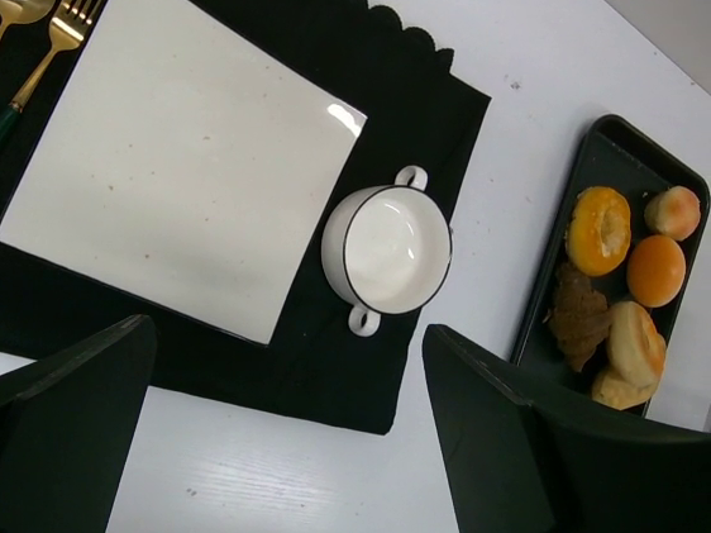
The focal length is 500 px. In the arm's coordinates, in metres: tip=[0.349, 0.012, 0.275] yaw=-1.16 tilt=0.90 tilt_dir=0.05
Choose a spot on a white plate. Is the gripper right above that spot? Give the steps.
White plate: at (189, 158)
Spot straight below the gripper: (164, 277)
Offset right in the picture ≈ 0.018 m
Offset up in the picture ≈ 0.089 m
Picture right, in the arm's axes = (cos(yaw), sin(yaw)) = (cos(-1.16), sin(-1.16)) = (0.399, -0.917)
Picture up, in the arm's axes = (-sin(yaw), cos(yaw)) = (0.917, 0.399)
Move = offset right * picture right + offset up * picture up = 0.018 * (0.399, -0.917) + 0.089 * (0.917, 0.399) = (0.089, 0.019) m
New position = tip + move = (0.349, 0.012) + (0.089, 0.019) = (0.438, 0.031) m
Length of the move = sqrt(0.089^2 + 0.019^2) = 0.091 m
Lined up (within 0.02 m)? 0.091 >= 0.02, so no
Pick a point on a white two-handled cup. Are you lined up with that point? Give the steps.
White two-handled cup: at (386, 251)
Spot straight below the gripper: (164, 277)
Offset right in the picture ≈ 0.191 m
Offset up in the picture ≈ 0.021 m
Picture right, in the arm's axes = (cos(yaw), sin(yaw)) = (cos(-1.16), sin(-1.16)) = (0.399, -0.917)
Picture up, in the arm's axes = (-sin(yaw), cos(yaw)) = (0.917, 0.399)
Move = offset right * picture right + offset up * picture up = 0.191 * (0.399, -0.917) + 0.021 * (0.917, 0.399) = (0.095, -0.167) m
New position = tip + move = (0.349, 0.012) + (0.095, -0.167) = (0.444, -0.155) m
Length of the move = sqrt(0.095^2 + (-0.167)^2) = 0.192 m
Lined up (within 0.02 m)? 0.192 >= 0.02, so no
